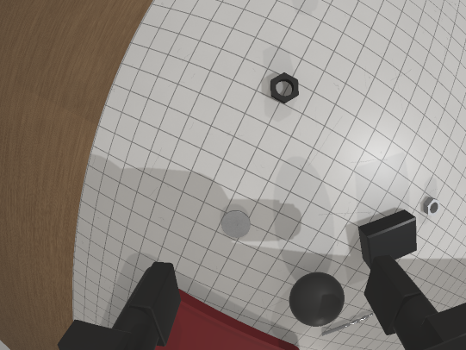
Specify the displacement of the fingertips to the tray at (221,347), resolved along the gripper's left-right, up-down and forward-back axes. Left: 1.5 inches, down: 5.1 inches and forward: 2.2 inches.
How far must the fingertips go to be at the drill bit? 5.4 inches.
Forward gap along the approach axis between gripper tips and the ball? 1.0 inches.
Which way, up or down in the wrist camera picture, should the jaws move so they point straight at the nut at (434,207)? Up.
How far apart sideways are the gripper tips and the block, and in what direction? Right: 3.2 inches.
Is the separation between the nut at (290,82) and the tool tip below 9 inches? Yes.
